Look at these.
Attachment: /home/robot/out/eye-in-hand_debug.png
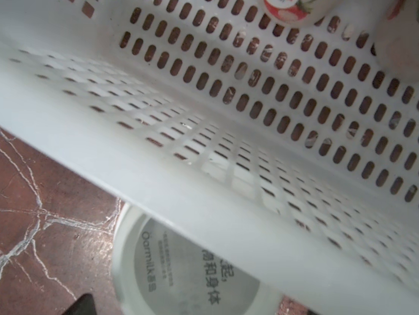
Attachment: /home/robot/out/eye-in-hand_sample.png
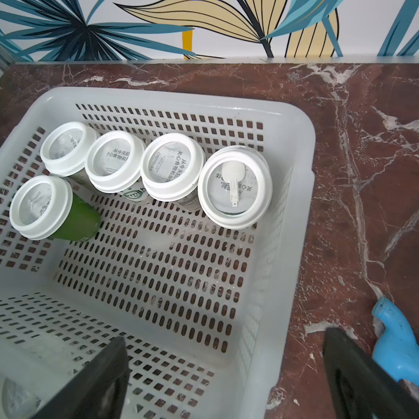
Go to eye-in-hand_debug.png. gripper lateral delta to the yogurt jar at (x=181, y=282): Left 0.009 m.
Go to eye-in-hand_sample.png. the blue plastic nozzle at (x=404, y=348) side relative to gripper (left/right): Right.
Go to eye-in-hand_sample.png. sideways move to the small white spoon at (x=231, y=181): Right 0.004 m.
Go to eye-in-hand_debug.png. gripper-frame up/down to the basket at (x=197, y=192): Up 0.052 m.
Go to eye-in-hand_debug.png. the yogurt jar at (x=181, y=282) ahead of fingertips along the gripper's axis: 0.012 m.
